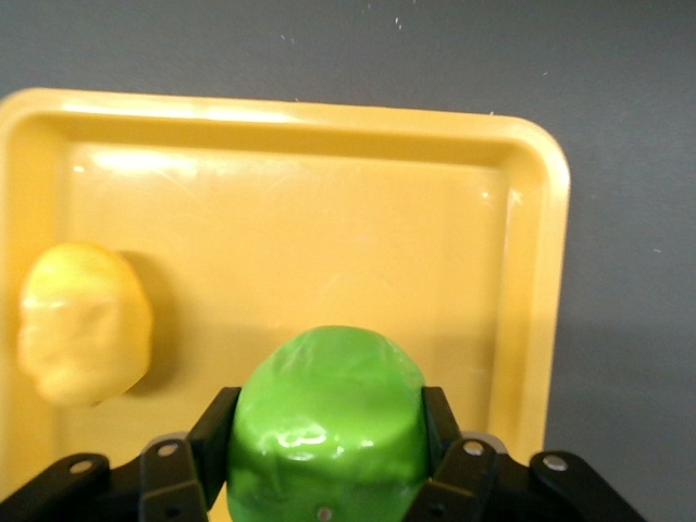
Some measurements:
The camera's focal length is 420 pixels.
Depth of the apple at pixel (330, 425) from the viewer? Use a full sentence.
The photo places the apple at pixel (330, 425) at a depth of 118 millimeters.

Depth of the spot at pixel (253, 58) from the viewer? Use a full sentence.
The photo places the spot at pixel (253, 58) at a depth of 253 millimeters.

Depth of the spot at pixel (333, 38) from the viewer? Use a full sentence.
The photo places the spot at pixel (333, 38) at a depth of 251 millimeters.

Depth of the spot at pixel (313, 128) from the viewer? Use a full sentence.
The photo places the spot at pixel (313, 128) at a depth of 232 millimeters.

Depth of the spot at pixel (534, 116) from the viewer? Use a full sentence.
The photo places the spot at pixel (534, 116) at a depth of 255 millimeters.

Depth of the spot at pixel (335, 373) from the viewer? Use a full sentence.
The photo places the spot at pixel (335, 373) at a depth of 131 millimeters.

